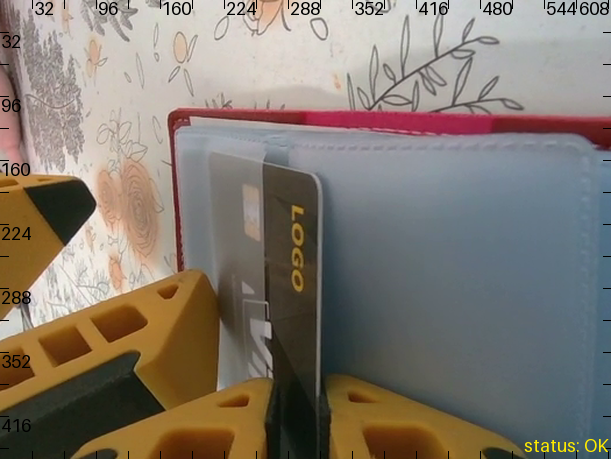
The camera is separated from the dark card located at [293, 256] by 4 in.
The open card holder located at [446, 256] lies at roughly 3 in from the camera.
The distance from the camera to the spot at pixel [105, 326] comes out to 4 in.
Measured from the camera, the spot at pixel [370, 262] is 3 in away.
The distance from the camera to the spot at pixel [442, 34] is 3 in.
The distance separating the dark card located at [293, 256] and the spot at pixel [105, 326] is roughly 2 in.
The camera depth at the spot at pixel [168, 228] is 7 in.
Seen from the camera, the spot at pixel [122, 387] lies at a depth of 3 in.
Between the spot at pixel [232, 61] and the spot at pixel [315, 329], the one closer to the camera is the spot at pixel [315, 329].
